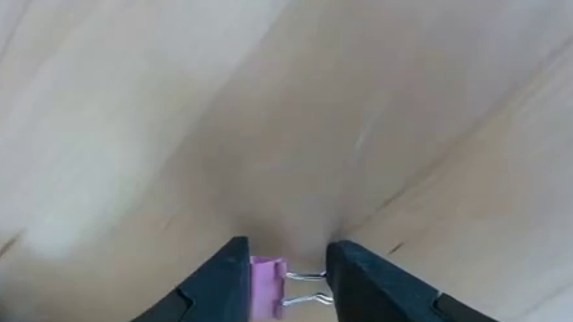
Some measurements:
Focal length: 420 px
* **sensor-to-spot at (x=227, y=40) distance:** 0.089 m
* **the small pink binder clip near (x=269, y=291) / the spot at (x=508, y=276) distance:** 0.058 m
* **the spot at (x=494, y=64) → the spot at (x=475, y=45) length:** 0.006 m
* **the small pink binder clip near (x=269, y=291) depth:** 0.106 m
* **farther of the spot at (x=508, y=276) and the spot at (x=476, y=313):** the spot at (x=508, y=276)
